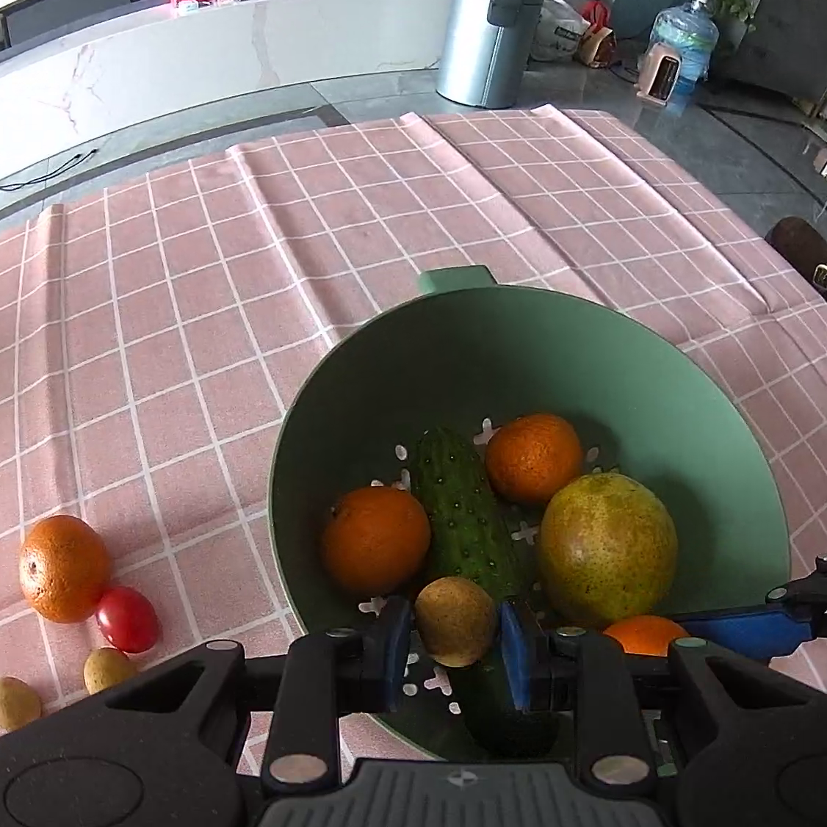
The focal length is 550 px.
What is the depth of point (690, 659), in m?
0.089
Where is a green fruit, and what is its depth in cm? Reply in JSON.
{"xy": [607, 551], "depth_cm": 19.8}
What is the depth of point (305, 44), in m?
1.140
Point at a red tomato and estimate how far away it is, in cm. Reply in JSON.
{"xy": [129, 623], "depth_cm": 18.8}
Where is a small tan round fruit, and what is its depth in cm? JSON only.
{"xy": [456, 613], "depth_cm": 14.8}
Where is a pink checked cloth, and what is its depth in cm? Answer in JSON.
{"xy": [113, 365], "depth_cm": 26.5}
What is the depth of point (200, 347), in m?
0.279
